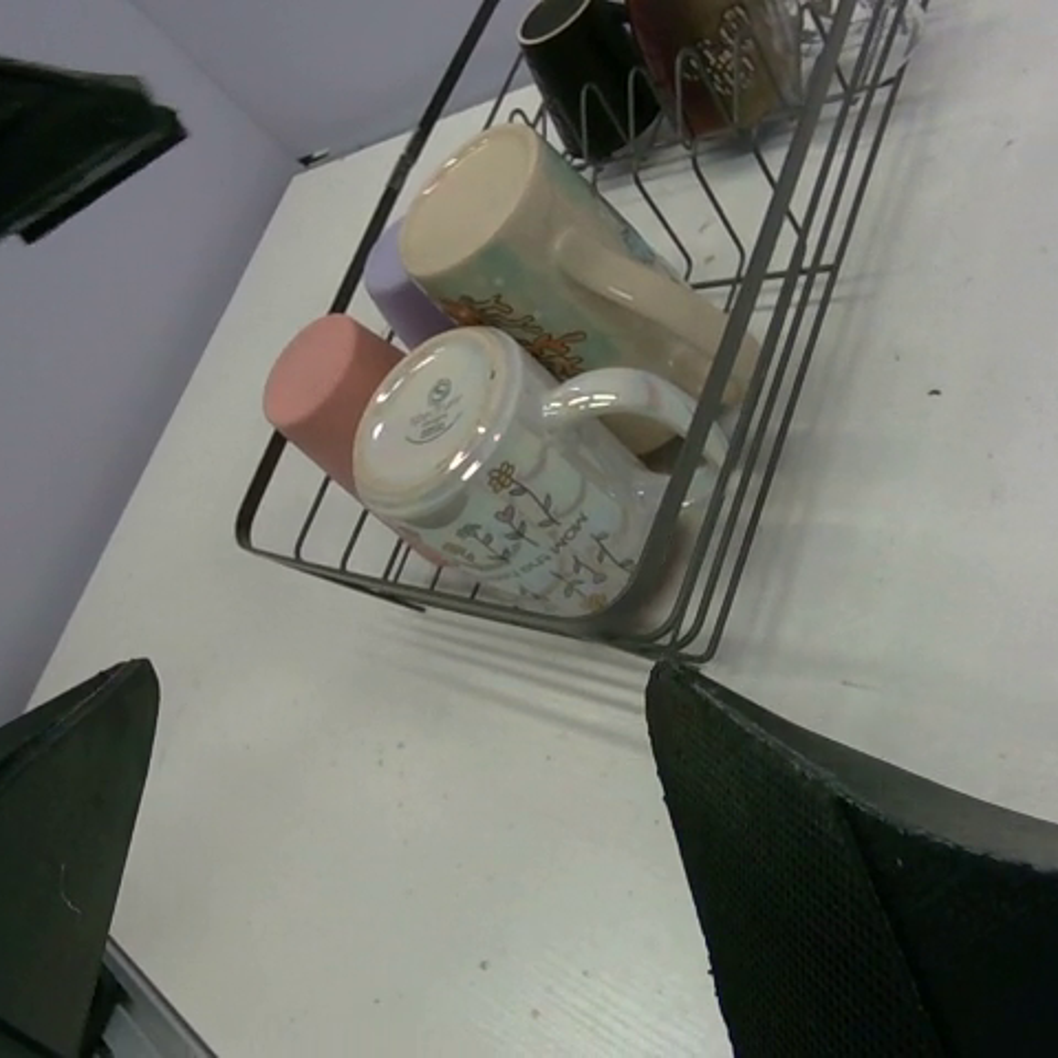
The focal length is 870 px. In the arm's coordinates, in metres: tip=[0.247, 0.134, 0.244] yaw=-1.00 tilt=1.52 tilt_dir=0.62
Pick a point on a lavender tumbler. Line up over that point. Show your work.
Lavender tumbler: pixel (404, 307)
Going straight down, the gripper lands at: (866, 896)
Error right in the picture ≈ -0.098 m
Error up in the picture ≈ 0.270 m
Picture right, in the arm's axes = (cos(yaw), sin(yaw)) = (cos(-1.00), sin(-1.00)) = (0.540, -0.841)
Picture up, in the arm's axes = (-sin(yaw), cos(yaw)) = (0.841, 0.540)
Move = error right × picture right + error up × picture up = -0.098 × (0.540, -0.841) + 0.270 × (0.841, 0.540) = (0.174, 0.228) m
Target = tip + move = (0.247, 0.134) + (0.174, 0.228) = (0.421, 0.362) m
Distance to move = √(0.174² + 0.228²) = 0.287 m
Already lined up (within 0.02 m)? 0.287 ≥ 0.02, so no
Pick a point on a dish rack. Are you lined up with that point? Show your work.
Dish rack: pixel (768, 230)
Going straight down, the gripper lands at: (866, 896)
Error right in the picture ≈ 0.062 m (measured parallel to the ground, though from here the point appears left of the landing spot)
Error up in the picture ≈ 0.198 m
Picture right, in the arm's axes = (cos(yaw), sin(yaw)) = (cos(-1.00), sin(-1.00)) = (0.540, -0.841)
Picture up, in the arm's axes = (-sin(yaw), cos(yaw)) = (0.841, 0.540)
Move = error right × picture right + error up × picture up = 0.062 × (0.540, -0.841) + 0.198 × (0.841, 0.540) = (0.200, 0.055) m
Target = tip + move = (0.247, 0.134) + (0.200, 0.055) = (0.447, 0.189) m
Distance to move = √(0.200² + 0.055²) = 0.207 m
Lined up (within 0.02 m)? 0.207 ≥ 0.02, so no
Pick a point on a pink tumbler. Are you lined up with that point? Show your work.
Pink tumbler: pixel (327, 375)
Going straight down, the gripper lands at: (866, 896)
Error right in the picture ≈ -0.114 m
Error up in the picture ≈ 0.207 m
Picture right, in the arm's axes = (cos(yaw), sin(yaw)) = (cos(-1.00), sin(-1.00)) = (0.540, -0.841)
Picture up, in the arm's axes = (-sin(yaw), cos(yaw)) = (0.841, 0.540)
Move = error right × picture right + error up × picture up = -0.114 × (0.540, -0.841) + 0.207 × (0.841, 0.540) = (0.113, 0.208) m
Target = tip + move = (0.247, 0.134) + (0.113, 0.208) = (0.360, 0.342) m
Distance to move = √(0.113² + 0.208²) = 0.237 m
Lined up (within 0.02 m)? 0.237 ≥ 0.02, so no
